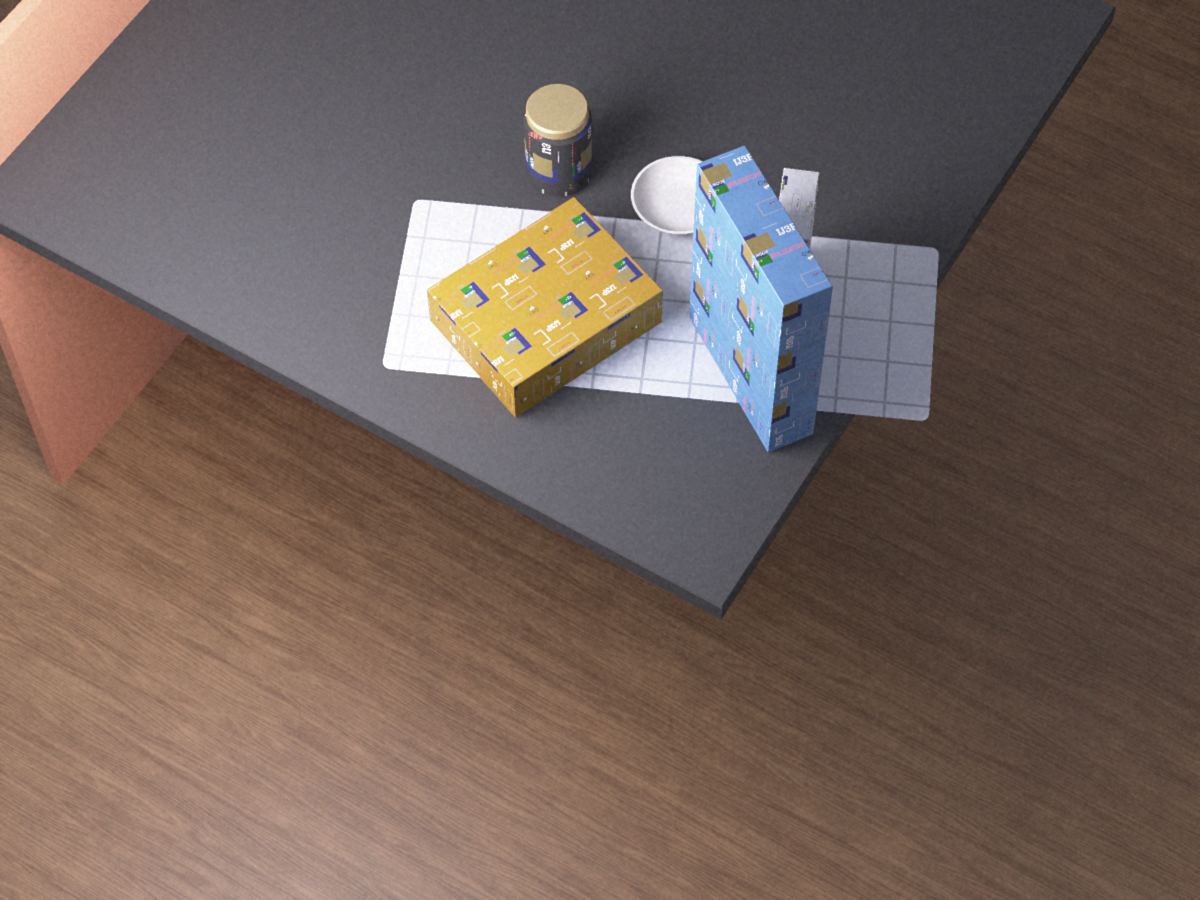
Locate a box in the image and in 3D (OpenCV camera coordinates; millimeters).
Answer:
(758,298), at (163, -156, 2603)

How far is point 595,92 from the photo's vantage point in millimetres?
3043

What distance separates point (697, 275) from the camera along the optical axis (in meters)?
2.78

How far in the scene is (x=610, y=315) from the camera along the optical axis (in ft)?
9.19

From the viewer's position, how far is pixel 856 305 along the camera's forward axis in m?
2.88

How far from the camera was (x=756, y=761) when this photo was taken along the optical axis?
10.823ft

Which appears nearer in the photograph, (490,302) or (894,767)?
(490,302)

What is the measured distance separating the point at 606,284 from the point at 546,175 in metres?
0.18

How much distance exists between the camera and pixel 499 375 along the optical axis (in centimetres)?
277.2

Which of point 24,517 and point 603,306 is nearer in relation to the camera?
point 603,306

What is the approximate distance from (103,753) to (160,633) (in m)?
0.18

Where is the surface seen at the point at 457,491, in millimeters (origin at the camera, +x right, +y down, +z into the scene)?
(-198, 58, 3507)

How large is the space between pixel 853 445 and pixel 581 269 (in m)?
0.83

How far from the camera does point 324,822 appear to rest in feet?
10.69

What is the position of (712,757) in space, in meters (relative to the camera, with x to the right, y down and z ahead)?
(0.147, 0.402, 3.302)

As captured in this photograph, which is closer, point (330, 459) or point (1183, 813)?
point (1183, 813)

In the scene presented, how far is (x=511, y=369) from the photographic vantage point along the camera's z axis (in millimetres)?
2764

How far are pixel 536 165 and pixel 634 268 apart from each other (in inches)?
7.49
